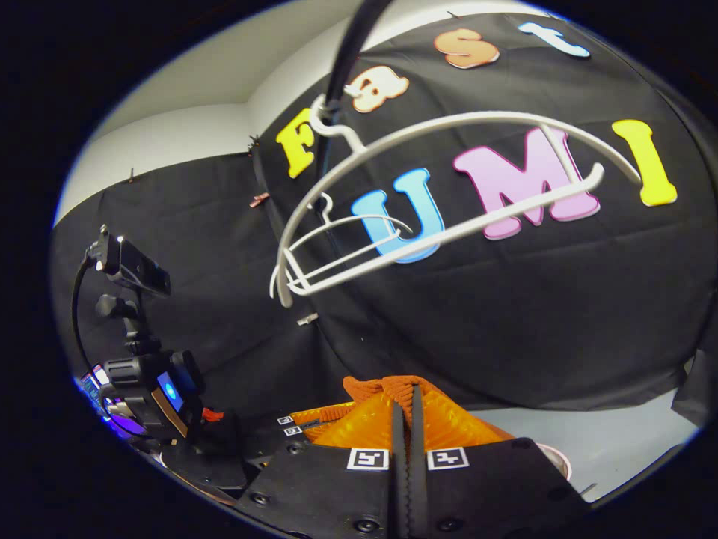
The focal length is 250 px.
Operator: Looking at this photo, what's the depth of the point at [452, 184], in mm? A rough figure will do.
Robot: Roughly 612 mm.
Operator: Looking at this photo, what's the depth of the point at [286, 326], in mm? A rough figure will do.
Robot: Roughly 1152 mm.
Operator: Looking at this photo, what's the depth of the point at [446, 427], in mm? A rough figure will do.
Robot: Roughly 81 mm.
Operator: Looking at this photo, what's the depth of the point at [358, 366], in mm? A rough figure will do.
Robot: Roughly 1167 mm.
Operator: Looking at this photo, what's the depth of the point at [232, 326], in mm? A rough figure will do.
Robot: Roughly 976 mm.
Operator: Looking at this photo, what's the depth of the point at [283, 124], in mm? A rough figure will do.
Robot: Roughly 943 mm.
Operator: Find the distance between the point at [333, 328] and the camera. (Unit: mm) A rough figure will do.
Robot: It's 1170 mm away.
